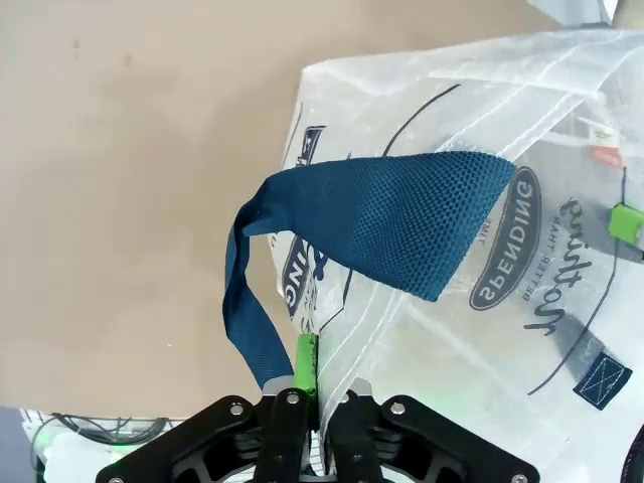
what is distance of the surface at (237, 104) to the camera 32 centimeters
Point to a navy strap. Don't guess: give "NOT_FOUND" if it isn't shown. (392, 227)
